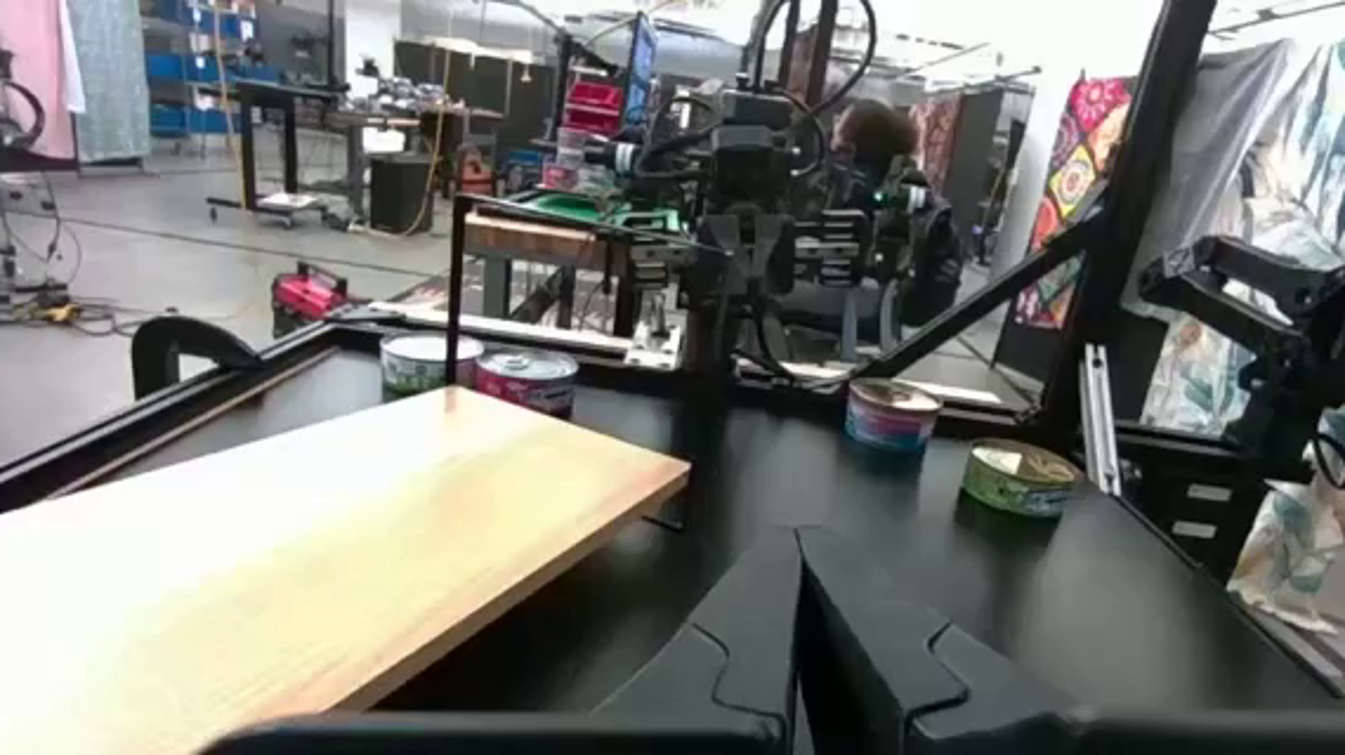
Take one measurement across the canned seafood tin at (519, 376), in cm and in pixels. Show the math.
Actual size ≈ 7.8 cm
Endpoints: (477, 368), (572, 387)
Size in the image = √((572 − 477)² + (387 − 368)²) = 97 px
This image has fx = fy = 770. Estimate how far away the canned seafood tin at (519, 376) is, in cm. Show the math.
Distance from the camera = focal length × actual size / size in the image = 770 × 7.8 / 97 = 61.9 cm
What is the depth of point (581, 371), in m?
0.759
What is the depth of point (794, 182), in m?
0.585
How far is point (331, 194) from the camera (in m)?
4.555
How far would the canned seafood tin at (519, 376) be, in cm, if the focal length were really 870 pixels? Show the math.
Distance from the camera = focal length × actual size / size in the image = 870 × 7.8 / 97 = 70.0 cm
